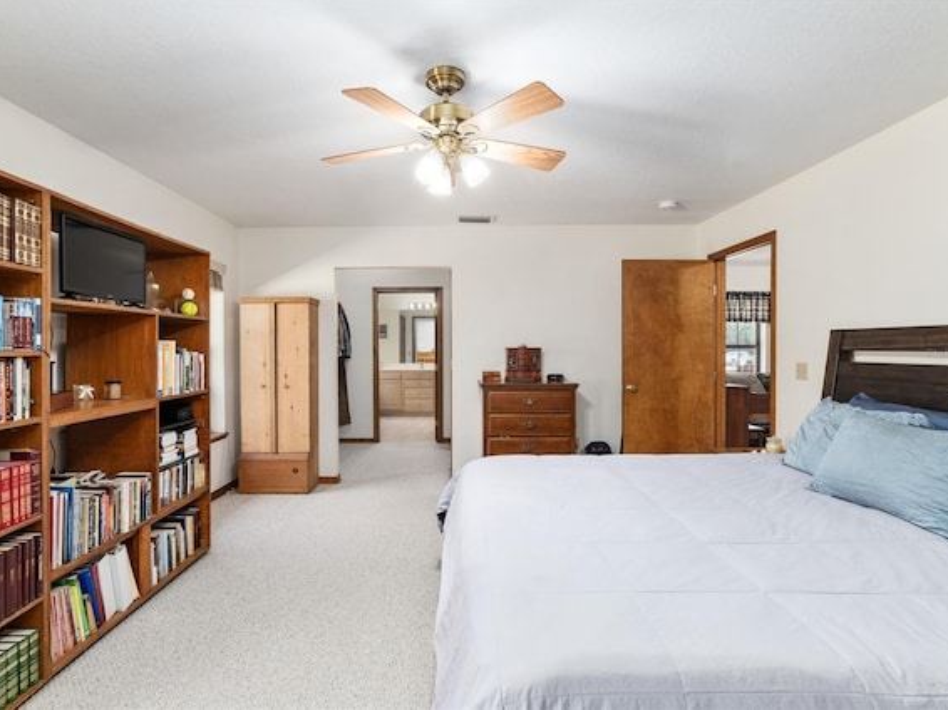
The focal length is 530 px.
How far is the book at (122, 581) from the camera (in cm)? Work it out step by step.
Opposite edges: (118, 545), (128, 607)
Actual size ≈ 28.3 cm
Size in the image = √((128 - 118)² + (607 - 545)²) = 63 px
Depth = focal length × actual size / size in the image = 530 × 28.3 / 63 = 238.1 cm
